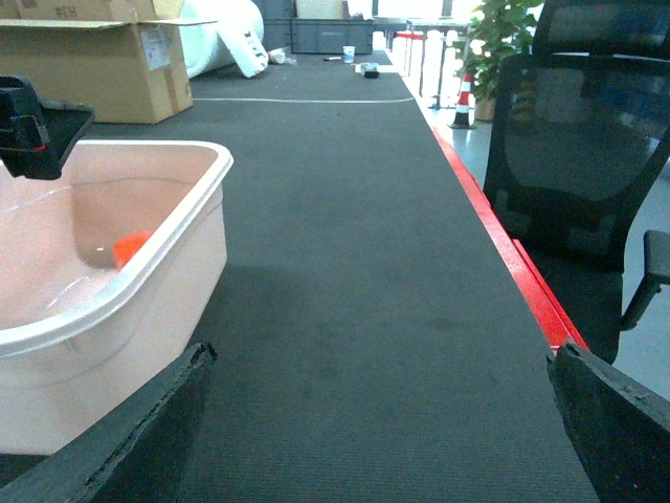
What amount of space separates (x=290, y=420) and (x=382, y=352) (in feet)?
0.363

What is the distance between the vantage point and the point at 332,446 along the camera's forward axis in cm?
31.9

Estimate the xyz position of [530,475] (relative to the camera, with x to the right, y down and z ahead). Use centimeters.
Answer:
(13.5, 15.4, 30.1)

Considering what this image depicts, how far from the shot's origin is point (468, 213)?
0.679 metres

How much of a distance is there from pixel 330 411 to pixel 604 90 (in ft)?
3.866

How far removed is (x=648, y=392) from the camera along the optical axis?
0.077m

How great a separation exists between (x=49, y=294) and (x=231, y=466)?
1.021 ft

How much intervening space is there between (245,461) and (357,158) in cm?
71.0

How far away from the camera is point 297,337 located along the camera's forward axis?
1.375ft

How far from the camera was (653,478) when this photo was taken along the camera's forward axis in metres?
0.070

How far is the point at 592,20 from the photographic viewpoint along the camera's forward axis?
1.067 m

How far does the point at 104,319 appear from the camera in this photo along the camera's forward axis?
23.1 centimetres

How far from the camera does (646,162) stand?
1.075 m

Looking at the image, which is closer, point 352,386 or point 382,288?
point 352,386

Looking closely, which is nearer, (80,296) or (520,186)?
(80,296)

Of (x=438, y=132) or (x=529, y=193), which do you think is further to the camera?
(x=529, y=193)

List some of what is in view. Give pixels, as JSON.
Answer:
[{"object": "brown cardboard carton", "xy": [95, 58]}, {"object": "capacitor", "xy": [131, 248]}, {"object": "black chair", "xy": [576, 157]}, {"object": "box", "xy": [158, 272]}]

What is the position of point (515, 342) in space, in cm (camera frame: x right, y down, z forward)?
(17.2, 8.0, 41.5)
